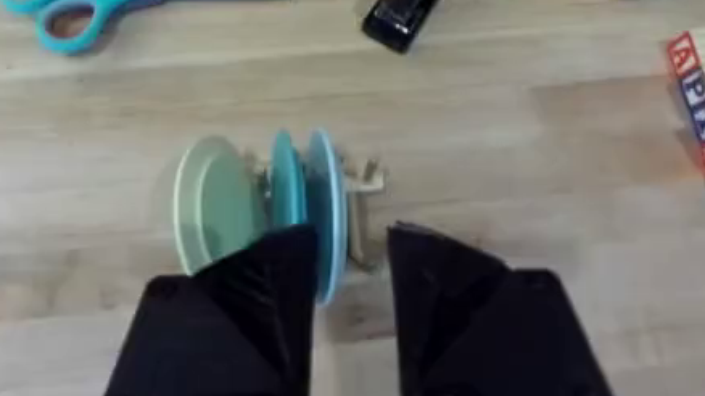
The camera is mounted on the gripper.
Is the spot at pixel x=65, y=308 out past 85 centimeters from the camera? No
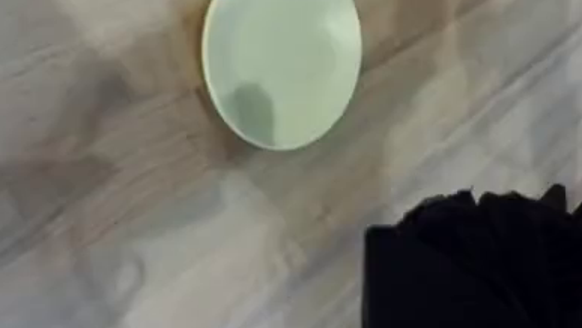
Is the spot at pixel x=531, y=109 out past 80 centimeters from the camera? No
